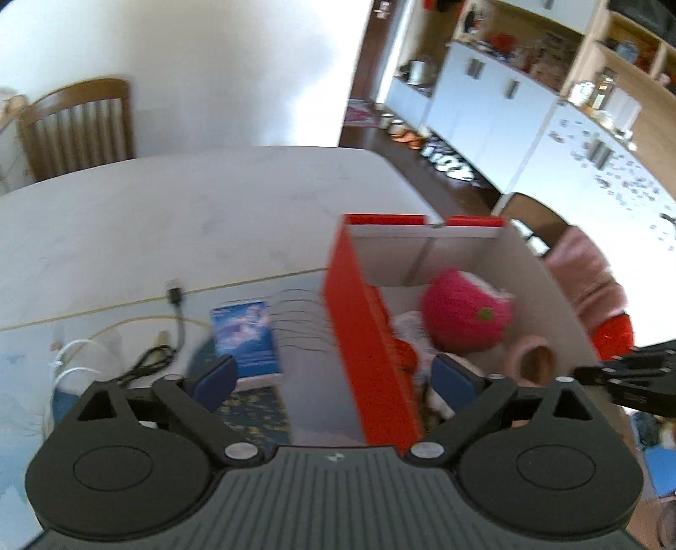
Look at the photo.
(1) If I'm looking through this camera, how far away is the blue packet at 245,334 (inches)?
Solution: 10.6 in
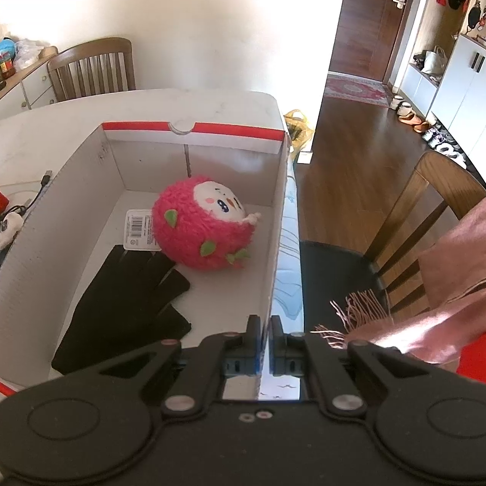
(2) If I'm looking through this camera, how far away is the pink scarf at 477,273 (inches)?
Solution: 13.7 in
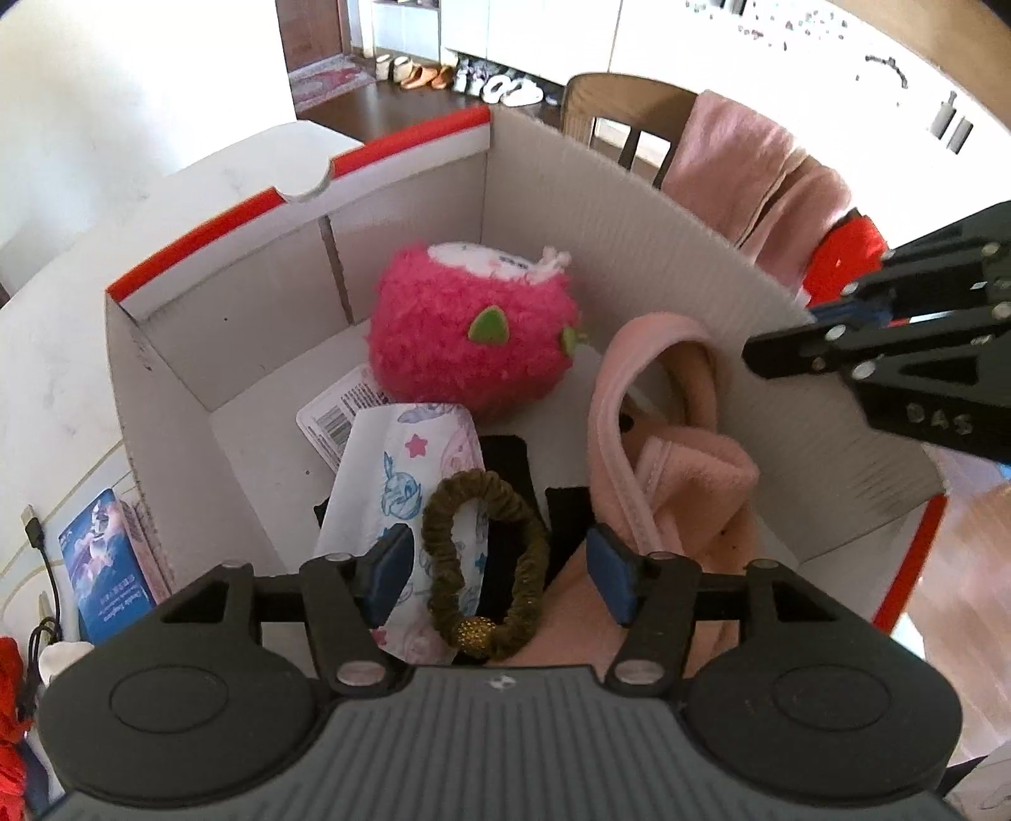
(3) If I'm looking through this camera, how far away is the pink scarf at 758,184 (inches)?
Solution: 15.9 in
